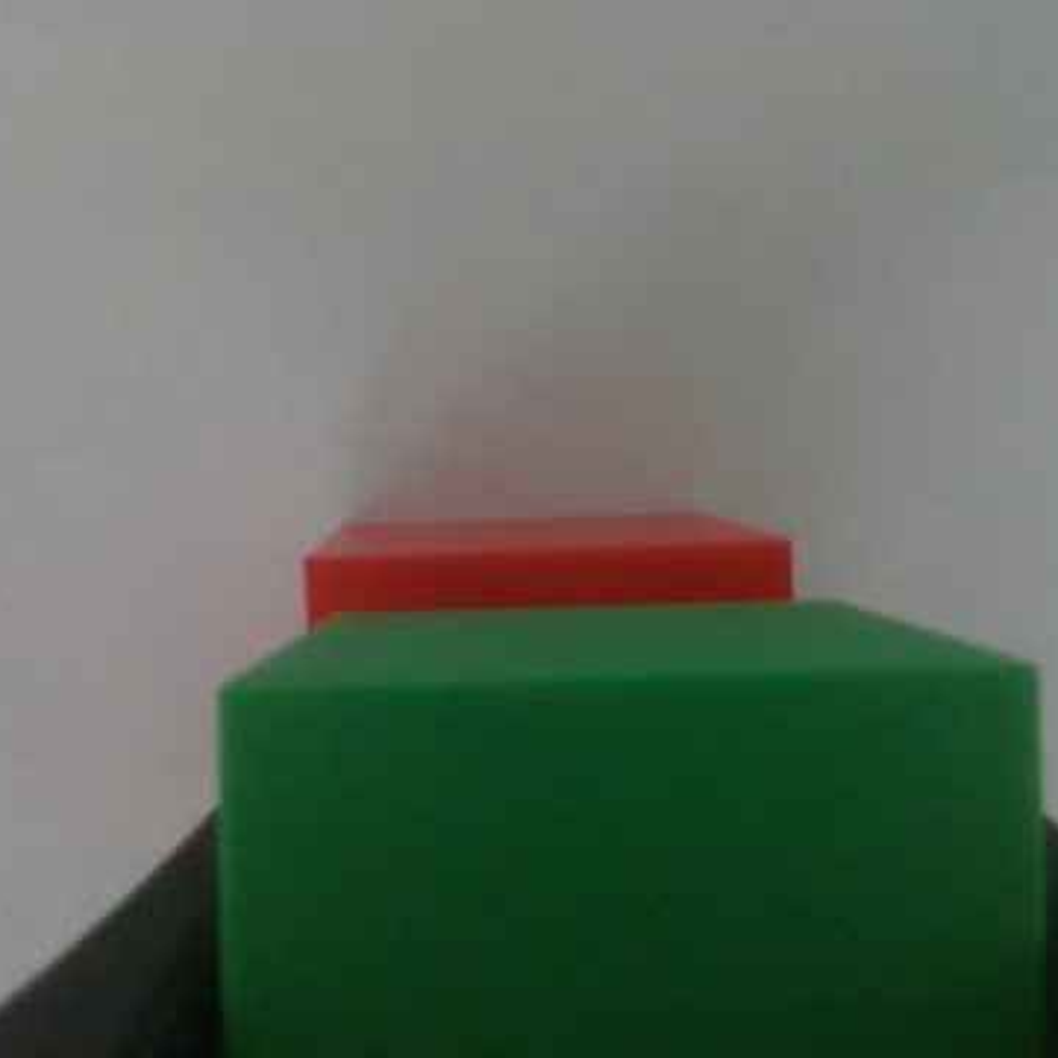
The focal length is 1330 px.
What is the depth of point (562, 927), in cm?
9.3
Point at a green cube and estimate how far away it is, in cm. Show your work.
Pixel: (639, 827)
Endpoints: (221, 830), (1041, 830)
Apparent span = 1041 − 221 = 820 px
Physical span ≈ 5.6 cm
Depth = focal length × physical span ÷ apparent span = 1330 × 5.6 ÷ 820 = 9.1 cm
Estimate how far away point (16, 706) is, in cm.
17.8
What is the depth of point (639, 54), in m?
0.19
